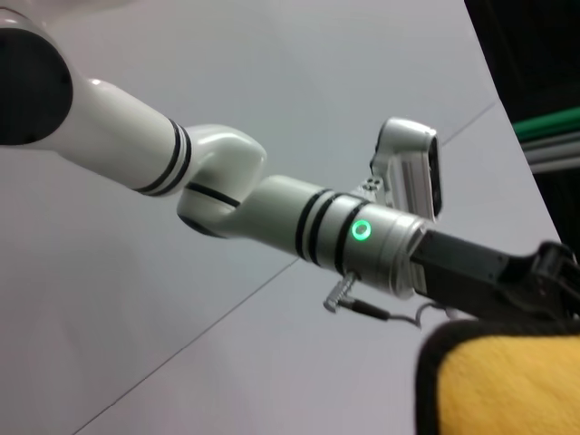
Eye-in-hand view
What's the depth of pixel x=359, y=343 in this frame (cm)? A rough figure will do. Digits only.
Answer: 74
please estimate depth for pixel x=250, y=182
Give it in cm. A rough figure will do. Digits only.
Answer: 45
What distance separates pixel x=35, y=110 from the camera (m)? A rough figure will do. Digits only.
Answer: 0.30
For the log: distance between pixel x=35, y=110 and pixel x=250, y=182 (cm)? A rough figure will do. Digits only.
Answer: 19
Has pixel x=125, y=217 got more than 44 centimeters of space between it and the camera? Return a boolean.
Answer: true
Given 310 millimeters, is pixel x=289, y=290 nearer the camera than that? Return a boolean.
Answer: false
